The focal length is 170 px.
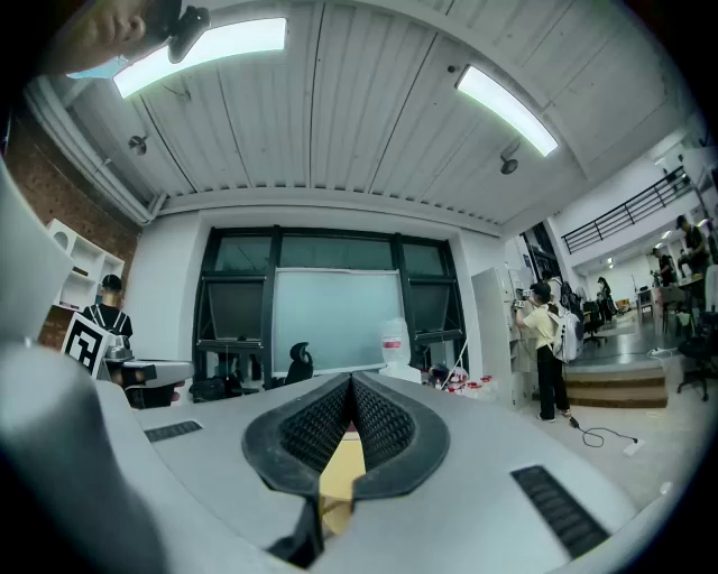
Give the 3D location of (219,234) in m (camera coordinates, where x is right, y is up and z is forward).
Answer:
(-1.843, 0.702, 1.854)

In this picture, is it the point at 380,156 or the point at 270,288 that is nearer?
the point at 380,156

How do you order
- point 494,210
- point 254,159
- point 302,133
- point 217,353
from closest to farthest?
point 302,133 < point 254,159 < point 217,353 < point 494,210

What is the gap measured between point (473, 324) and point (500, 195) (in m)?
1.88

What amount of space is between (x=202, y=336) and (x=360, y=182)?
2559 millimetres

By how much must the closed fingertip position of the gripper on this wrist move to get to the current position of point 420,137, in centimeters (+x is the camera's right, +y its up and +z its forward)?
(58.8, 143.9, 110.5)

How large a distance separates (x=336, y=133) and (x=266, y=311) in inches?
73.40

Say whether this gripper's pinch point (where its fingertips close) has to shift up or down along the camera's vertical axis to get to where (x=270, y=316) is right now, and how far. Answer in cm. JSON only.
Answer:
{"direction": "down", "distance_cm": 26.4}

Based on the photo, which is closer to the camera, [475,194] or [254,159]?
[254,159]

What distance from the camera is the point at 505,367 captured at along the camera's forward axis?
1487mm

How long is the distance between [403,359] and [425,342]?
31.06 inches

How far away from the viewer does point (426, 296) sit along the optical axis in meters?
2.33

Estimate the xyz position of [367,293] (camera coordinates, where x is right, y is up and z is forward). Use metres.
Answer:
(0.127, -0.074, 2.102)

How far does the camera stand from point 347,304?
6.600 feet

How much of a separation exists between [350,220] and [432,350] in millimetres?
2262

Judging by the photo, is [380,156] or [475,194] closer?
[380,156]

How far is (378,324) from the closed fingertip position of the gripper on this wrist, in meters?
1.99

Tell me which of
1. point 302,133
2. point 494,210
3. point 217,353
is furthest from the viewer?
point 494,210

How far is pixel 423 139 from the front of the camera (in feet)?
4.04

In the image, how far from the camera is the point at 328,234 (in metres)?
2.17

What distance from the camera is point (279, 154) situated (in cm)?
131.1

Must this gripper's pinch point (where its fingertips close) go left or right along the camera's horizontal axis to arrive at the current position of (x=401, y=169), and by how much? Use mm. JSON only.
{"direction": "right", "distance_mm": 486}

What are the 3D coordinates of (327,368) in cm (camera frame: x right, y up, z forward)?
(-33.7, -90.7, 177.9)

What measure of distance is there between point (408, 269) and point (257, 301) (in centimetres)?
206.1

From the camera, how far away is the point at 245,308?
179.2 cm

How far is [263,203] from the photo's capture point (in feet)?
5.51

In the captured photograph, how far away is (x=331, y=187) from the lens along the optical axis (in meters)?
1.84
